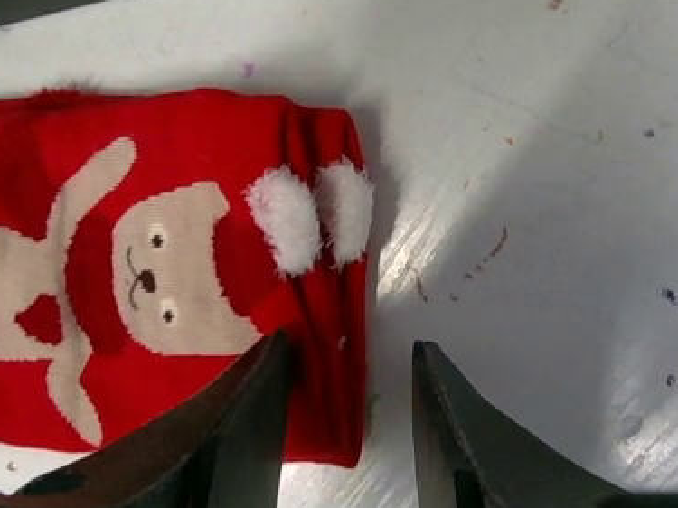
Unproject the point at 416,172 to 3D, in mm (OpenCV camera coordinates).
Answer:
(17, -17, 151)

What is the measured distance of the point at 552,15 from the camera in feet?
0.457

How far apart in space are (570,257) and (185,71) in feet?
0.315

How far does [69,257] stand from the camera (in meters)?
0.169

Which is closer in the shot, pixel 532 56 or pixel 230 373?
pixel 230 373

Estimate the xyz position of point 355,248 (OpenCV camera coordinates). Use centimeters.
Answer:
(0.4, -0.1, 14.7)

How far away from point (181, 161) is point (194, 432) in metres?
0.079

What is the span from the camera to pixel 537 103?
0.141m

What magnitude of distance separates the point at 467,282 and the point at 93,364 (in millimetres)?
90

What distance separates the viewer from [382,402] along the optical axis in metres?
0.157

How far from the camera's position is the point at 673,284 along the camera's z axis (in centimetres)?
13.6

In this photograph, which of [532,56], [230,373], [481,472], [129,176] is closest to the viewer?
[481,472]

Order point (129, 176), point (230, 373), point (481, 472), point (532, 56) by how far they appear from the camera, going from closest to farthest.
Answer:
point (481, 472), point (230, 373), point (532, 56), point (129, 176)

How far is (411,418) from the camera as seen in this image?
0.509 feet

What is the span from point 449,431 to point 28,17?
5.70 inches

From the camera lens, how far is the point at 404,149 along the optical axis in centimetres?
15.1

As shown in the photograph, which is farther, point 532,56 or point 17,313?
point 17,313

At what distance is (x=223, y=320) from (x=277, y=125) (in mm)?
46

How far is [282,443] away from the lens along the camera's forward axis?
14.4 cm

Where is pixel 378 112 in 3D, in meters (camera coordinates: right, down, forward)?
(0.009, -0.030, 0.152)

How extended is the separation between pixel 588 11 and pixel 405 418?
0.304 ft

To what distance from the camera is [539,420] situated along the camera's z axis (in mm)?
146

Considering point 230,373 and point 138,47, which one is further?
point 138,47
